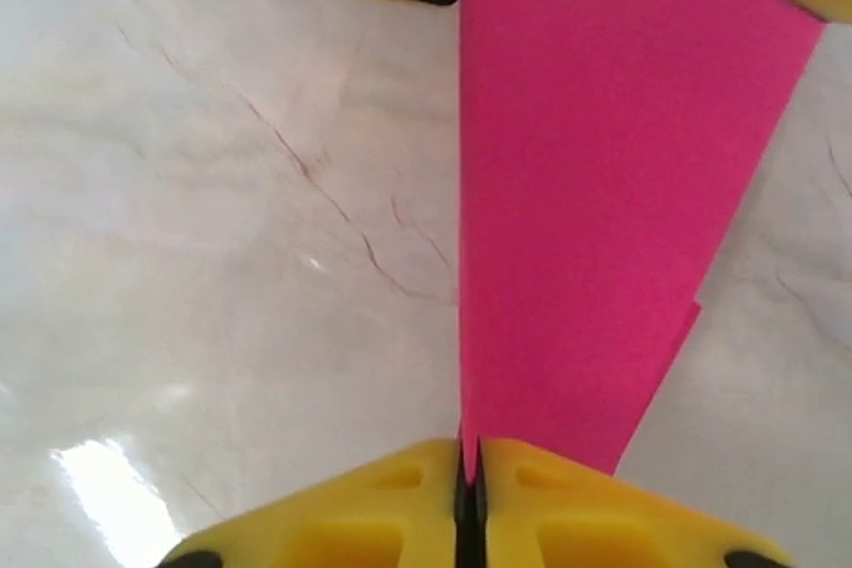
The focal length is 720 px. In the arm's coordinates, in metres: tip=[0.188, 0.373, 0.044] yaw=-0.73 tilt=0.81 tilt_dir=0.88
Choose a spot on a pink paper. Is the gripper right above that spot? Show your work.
Pink paper: at (629, 72)
Where the gripper would land: (480, 472)
Gap right in the picture ≈ 0.032 m
Gap up in the picture ≈ 0.077 m
Picture right, in the arm's axes = (cos(yaw), sin(yaw)) = (cos(-0.73), sin(-0.73)) = (0.745, -0.667)
Picture up, in the arm's axes = (-sin(yaw), cos(yaw)) = (0.667, 0.745)
Move = gap right × picture right + gap up × picture up = 0.032 × (0.745, -0.667) + 0.077 × (0.667, 0.745) = (0.075, 0.036) m
Goal = tip + move = (0.188, 0.373) + (0.075, 0.036) = (0.263, 0.409) m
Distance to move = √(0.075² + 0.036²) = 0.083 m
Lined up (within 0.02 m)? 0.083 ≥ 0.02, so no
